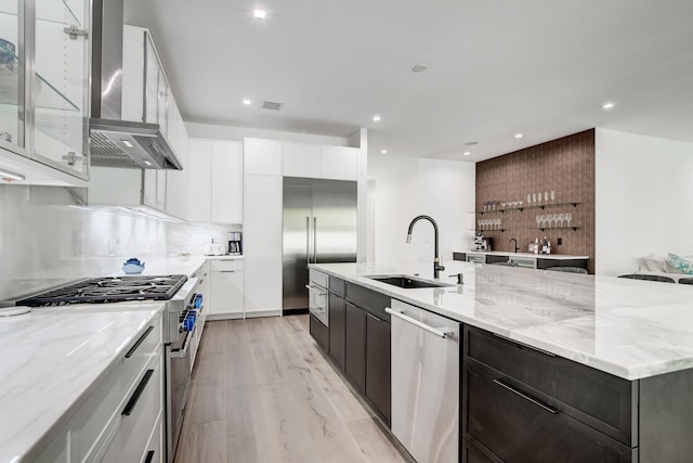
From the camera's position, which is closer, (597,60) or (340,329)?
(340,329)

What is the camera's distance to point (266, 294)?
5.01 metres

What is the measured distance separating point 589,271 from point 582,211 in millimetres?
964

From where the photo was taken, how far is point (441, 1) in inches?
98.0

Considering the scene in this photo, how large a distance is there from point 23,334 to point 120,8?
222 centimetres

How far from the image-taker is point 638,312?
4.29 feet

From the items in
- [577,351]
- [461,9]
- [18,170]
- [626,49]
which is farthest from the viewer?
[626,49]

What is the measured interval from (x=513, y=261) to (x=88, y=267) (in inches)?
237

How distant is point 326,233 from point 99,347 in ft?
14.3

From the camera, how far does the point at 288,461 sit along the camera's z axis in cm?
181

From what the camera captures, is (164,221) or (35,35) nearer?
(35,35)

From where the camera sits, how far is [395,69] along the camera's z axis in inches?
139

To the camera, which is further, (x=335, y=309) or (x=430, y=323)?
(x=335, y=309)

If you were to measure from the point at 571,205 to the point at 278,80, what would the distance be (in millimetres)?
5086

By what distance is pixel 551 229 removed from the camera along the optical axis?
603cm

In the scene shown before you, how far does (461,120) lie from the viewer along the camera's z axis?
16.7 feet

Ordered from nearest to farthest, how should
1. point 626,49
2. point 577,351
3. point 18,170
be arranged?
1. point 577,351
2. point 18,170
3. point 626,49

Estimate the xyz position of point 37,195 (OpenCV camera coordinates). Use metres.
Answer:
(-1.45, -0.17, 1.58)

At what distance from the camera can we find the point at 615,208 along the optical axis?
5.43m

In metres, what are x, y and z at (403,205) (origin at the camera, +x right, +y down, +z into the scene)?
(1.34, -0.61, 7.96)

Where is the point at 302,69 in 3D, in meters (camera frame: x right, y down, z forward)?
(-0.46, -1.71, 3.57)

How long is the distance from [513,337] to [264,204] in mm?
4428

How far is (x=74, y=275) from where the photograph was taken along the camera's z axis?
6.52ft
